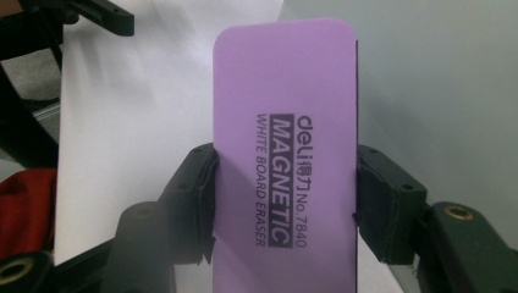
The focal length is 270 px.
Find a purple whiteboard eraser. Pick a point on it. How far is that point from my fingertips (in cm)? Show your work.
Where the fingertips would meet: pixel (279, 161), depth ~ 11.2 cm
Purple whiteboard eraser: pixel (285, 62), depth ~ 8.0 cm
Forward = object depth - fingertip depth = 8.0 - 11.2 = -3.2 cm
Right of the fingertips ~ -0.1 cm
Down from the fingertips ~ -3.2 cm
Total distance = sqrt(forward**2 + right**2 + down**2) = sqrt((-3.2)**2 + (-0.1)**2 + (-3.2)**2) = 4.5 cm
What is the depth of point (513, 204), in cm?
9.2
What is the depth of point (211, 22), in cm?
28.5
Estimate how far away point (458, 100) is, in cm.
10.2
